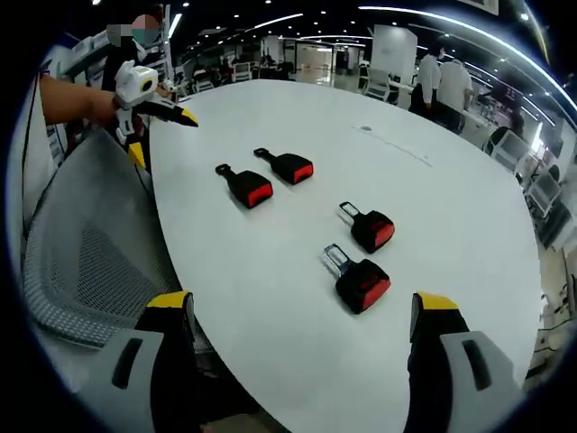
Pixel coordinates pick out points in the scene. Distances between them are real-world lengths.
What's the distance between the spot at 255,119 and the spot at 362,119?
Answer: 17.3 in.
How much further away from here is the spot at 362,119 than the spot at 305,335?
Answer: 20.2 in.
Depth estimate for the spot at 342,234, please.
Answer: 11.1 in.
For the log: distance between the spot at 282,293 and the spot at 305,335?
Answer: 2.3 in.
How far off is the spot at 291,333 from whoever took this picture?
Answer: 7.2 in.
